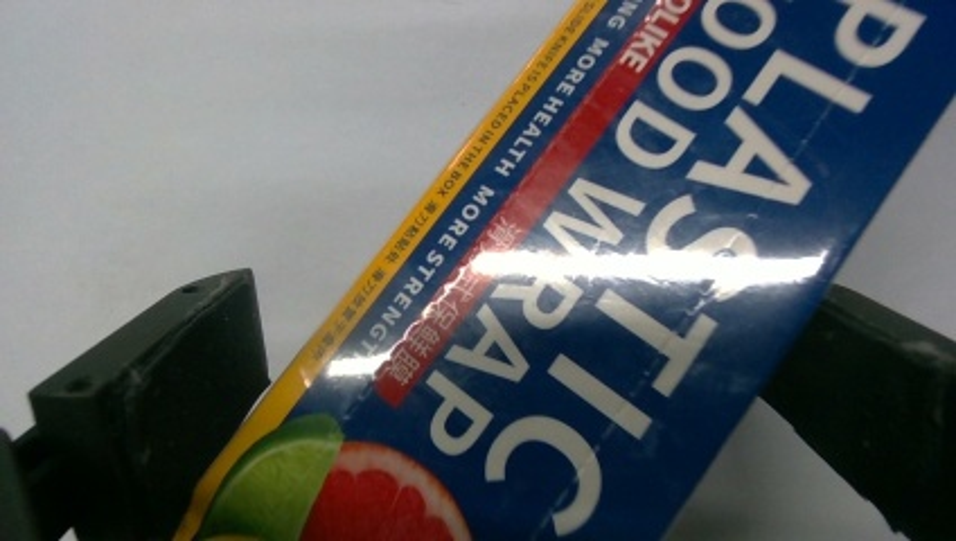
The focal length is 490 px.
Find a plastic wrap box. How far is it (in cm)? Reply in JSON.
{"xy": [632, 282], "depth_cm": 6.5}
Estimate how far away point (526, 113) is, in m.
0.072
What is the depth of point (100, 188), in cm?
14.3
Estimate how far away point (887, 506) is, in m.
0.065
